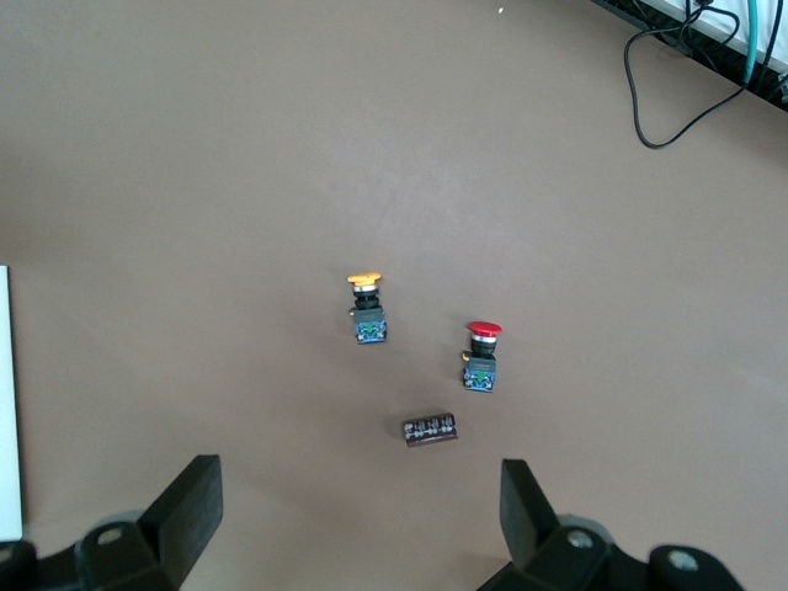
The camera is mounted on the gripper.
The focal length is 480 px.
how far in front of the tool tip is the red button at pixel (x=483, y=329), along the approach
Roughly 39 centimeters.
Quick one: lateral offset from the jaws to the red button at pixel (x=483, y=329)?
11 centimeters to the right.
